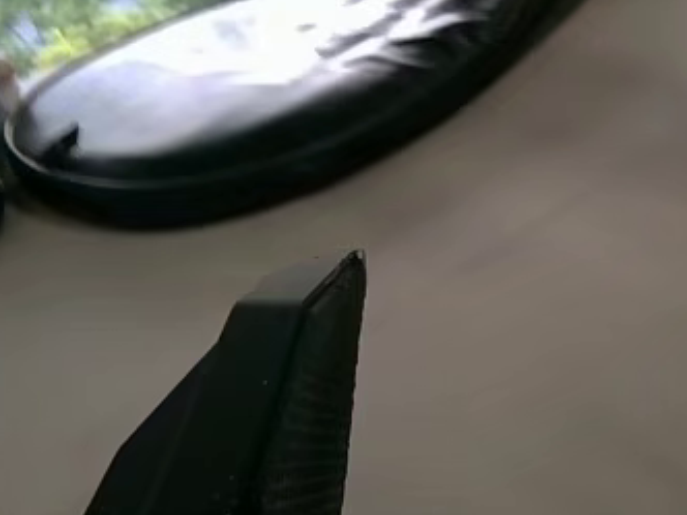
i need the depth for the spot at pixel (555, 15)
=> 45 cm
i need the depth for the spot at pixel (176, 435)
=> 7 cm
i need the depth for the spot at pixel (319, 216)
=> 33 cm
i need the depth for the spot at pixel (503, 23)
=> 40 cm
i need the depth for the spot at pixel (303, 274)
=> 9 cm
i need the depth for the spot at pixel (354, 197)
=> 33 cm
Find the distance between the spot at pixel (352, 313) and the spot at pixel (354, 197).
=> 24 cm
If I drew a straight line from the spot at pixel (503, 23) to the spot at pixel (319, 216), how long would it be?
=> 15 cm
